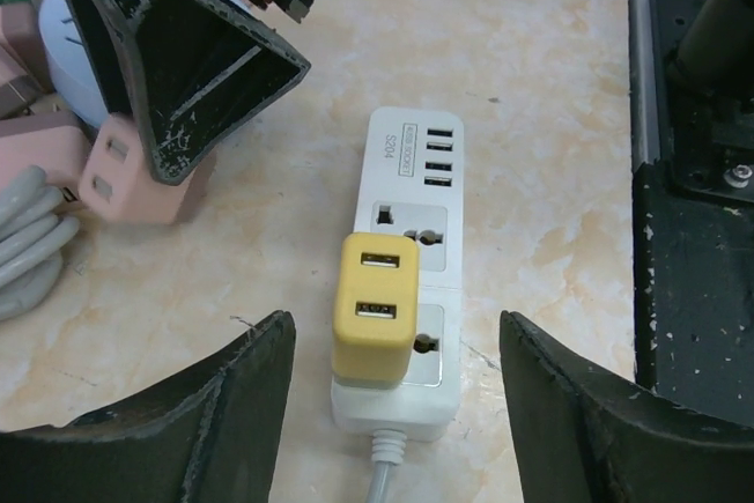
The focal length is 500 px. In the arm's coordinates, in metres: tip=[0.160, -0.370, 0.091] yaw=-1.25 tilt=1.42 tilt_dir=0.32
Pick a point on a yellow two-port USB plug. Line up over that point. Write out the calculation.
Yellow two-port USB plug: at (371, 305)
Where the gripper would land: (395, 327)
Offset right in the picture ≈ -0.008 m
Offset up in the picture ≈ 0.008 m
Picture right, in the arm's axes = (cos(yaw), sin(yaw)) = (cos(-1.25), sin(-1.25)) = (0.315, -0.949)
Picture up, in the arm's axes = (-sin(yaw), cos(yaw)) = (0.949, 0.315)
Move = offset right · picture right + offset up · picture up = -0.008 · (0.315, -0.949) + 0.008 · (0.949, 0.315) = (0.005, 0.010) m
Target = tip + move = (0.160, -0.370) + (0.005, 0.010) = (0.165, -0.360) m
Length of the move = √(0.005² + 0.010²) = 0.011 m
Already lined up (within 0.02 m)? 0.011 < 0.02, so yes
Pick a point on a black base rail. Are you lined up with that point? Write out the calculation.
Black base rail: at (741, 295)
Where the gripper would land: (395, 327)
Offset right in the picture ≈ 0.174 m
Offset up in the picture ≈ 0.054 m
Picture right, in the arm's axes = (cos(yaw), sin(yaw)) = (cos(-1.25), sin(-1.25)) = (0.315, -0.949)
Picture up, in the arm's axes = (-sin(yaw), cos(yaw)) = (0.949, 0.315)
Move = offset right · picture right + offset up · picture up = 0.174 · (0.315, -0.949) + 0.054 · (0.949, 0.315) = (0.106, -0.148) m
Target = tip + move = (0.160, -0.370) + (0.106, -0.148) = (0.266, -0.518) m
Length of the move = √(0.106² + (-0.148)²) = 0.182 m
Lined up (within 0.02 m)? 0.182 ≥ 0.02, so no
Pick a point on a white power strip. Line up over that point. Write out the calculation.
White power strip: at (412, 179)
Where the gripper would land: (395, 327)
Offset right in the picture ≈ 0.008 m
Offset up in the picture ≈ 0.093 m
Picture right, in the arm's axes = (cos(yaw), sin(yaw)) = (cos(-1.25), sin(-1.25)) = (0.315, -0.949)
Picture up, in the arm's axes = (-sin(yaw), cos(yaw)) = (0.949, 0.315)
Move = offset right · picture right + offset up · picture up = 0.008 · (0.315, -0.949) + 0.093 · (0.949, 0.315) = (0.091, 0.022) m
Target = tip + move = (0.160, -0.370) + (0.091, 0.022) = (0.251, -0.348) m
Length of the move = √(0.091² + 0.022²) = 0.094 m
Already lined up (within 0.02 m)? 0.094 ≥ 0.02, so no
